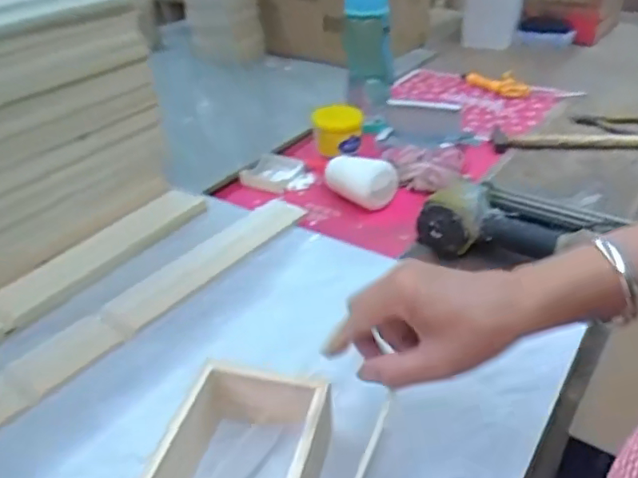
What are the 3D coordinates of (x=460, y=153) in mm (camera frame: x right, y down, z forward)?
(213, -130, 844)

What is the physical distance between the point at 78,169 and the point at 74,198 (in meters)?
0.034

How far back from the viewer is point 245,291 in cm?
59.9

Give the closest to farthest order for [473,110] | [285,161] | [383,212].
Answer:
[383,212], [285,161], [473,110]

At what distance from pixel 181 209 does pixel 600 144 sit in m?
0.640

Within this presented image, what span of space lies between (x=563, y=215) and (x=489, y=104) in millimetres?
433

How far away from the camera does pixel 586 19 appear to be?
128.9 centimetres

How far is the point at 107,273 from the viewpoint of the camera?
621 mm

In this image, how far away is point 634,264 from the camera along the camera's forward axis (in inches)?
13.92

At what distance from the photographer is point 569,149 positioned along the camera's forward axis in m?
0.863

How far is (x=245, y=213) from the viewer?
723mm

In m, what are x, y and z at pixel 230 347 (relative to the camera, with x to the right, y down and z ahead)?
(-0.085, 0.104, 0.538)

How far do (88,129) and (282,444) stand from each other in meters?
0.420

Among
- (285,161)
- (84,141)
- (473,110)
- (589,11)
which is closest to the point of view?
(84,141)

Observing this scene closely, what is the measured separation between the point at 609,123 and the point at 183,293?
2.404ft

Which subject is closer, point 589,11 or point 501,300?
point 501,300

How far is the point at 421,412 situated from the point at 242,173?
1.614 feet

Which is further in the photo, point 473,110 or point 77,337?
point 473,110

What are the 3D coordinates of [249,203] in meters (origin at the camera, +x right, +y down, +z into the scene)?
(-0.100, -0.051, 0.801)

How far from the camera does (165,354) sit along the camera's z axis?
20.52 inches

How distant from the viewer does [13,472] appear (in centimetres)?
41.2

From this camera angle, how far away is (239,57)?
1.289 metres

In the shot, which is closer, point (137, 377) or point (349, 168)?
point (137, 377)
